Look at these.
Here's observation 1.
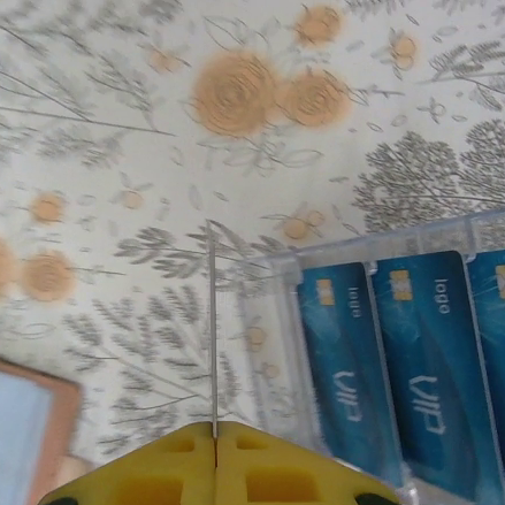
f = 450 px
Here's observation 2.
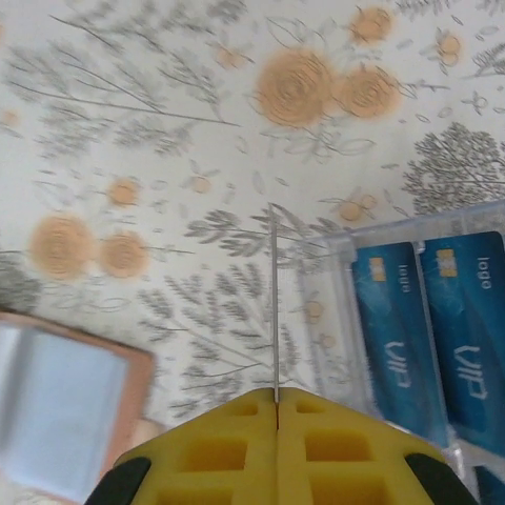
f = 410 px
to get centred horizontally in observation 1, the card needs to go left.
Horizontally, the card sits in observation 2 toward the right.
